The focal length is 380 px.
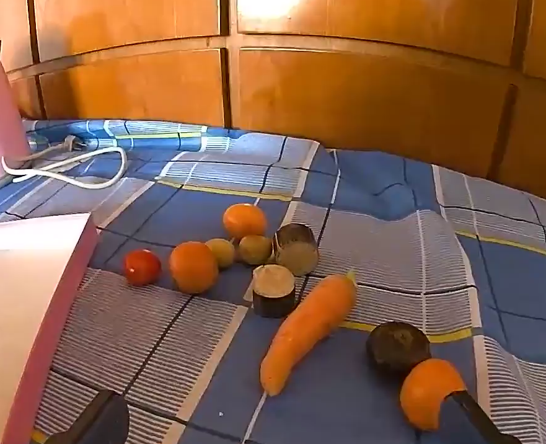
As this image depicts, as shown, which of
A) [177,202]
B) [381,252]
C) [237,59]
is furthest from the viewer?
[237,59]

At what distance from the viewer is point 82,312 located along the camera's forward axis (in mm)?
258

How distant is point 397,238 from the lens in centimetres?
34.7

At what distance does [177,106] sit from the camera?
554 millimetres

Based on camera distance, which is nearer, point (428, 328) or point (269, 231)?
point (428, 328)

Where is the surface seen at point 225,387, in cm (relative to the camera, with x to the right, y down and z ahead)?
(-2.8, 9.7, 20.9)

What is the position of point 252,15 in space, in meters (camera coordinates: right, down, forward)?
(-0.029, -0.282, 0.465)

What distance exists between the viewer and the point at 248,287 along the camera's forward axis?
0.961 ft

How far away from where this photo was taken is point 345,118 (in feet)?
1.654

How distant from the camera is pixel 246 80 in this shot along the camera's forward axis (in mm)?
513

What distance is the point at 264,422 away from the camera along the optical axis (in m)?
0.188

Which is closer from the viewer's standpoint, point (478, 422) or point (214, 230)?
point (478, 422)

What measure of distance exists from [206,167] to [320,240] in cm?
18.7

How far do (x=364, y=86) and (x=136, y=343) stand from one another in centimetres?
41.4

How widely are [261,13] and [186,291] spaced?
383 mm

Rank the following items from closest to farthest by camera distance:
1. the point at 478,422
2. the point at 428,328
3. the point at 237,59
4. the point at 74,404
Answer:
1. the point at 478,422
2. the point at 74,404
3. the point at 428,328
4. the point at 237,59

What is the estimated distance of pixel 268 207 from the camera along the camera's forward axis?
39.2 centimetres

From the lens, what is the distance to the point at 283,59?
0.487m

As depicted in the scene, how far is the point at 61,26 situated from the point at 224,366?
62.3cm

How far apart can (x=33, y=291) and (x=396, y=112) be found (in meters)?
0.466

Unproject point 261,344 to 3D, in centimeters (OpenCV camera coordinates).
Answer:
(-0.8, 8.0, 24.1)

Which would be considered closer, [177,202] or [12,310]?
[12,310]

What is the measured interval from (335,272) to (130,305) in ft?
0.543
